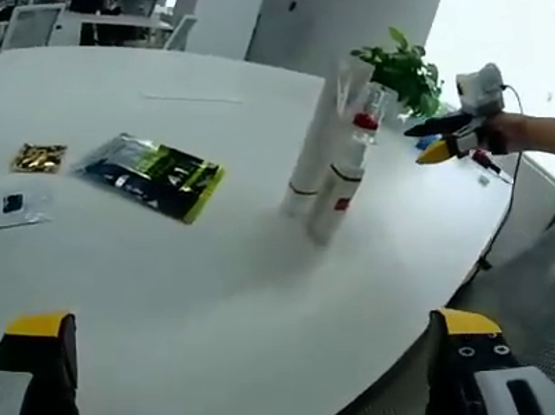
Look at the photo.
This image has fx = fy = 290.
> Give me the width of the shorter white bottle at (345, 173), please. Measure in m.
0.032
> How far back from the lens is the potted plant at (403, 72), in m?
0.907
